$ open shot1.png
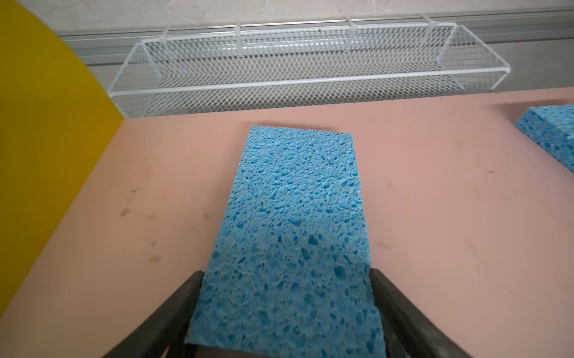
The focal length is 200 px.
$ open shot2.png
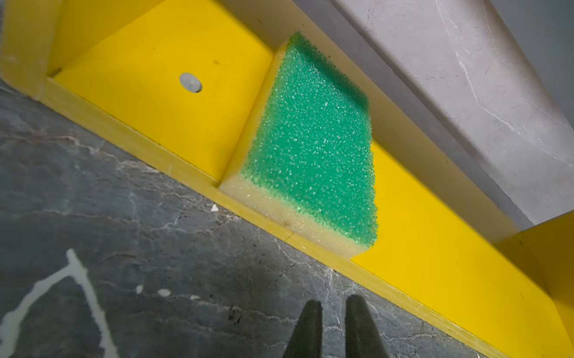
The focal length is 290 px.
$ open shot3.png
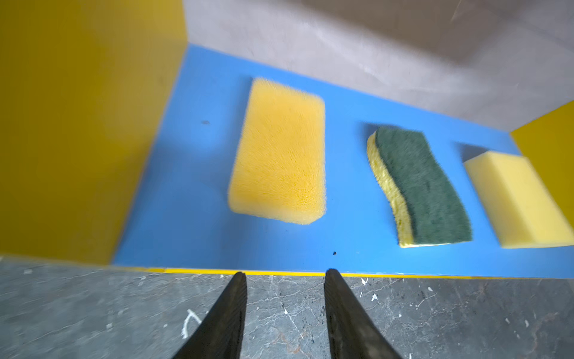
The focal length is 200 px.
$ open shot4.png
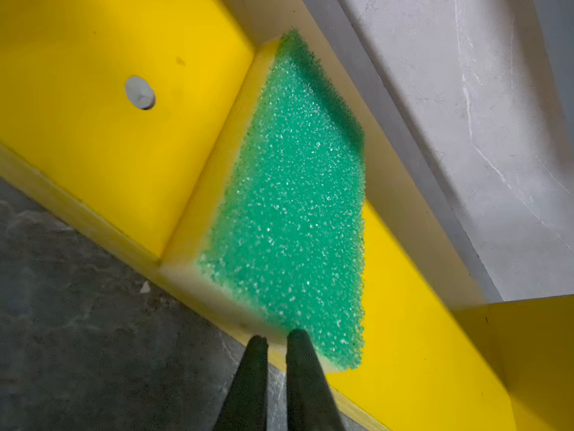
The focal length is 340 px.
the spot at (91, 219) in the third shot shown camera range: 9.8 cm
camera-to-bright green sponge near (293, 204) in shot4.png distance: 11.3 cm
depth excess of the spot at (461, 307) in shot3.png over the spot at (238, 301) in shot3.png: 25.8 cm
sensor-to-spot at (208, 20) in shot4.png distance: 12.6 cm
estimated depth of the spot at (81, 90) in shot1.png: 14.0 cm
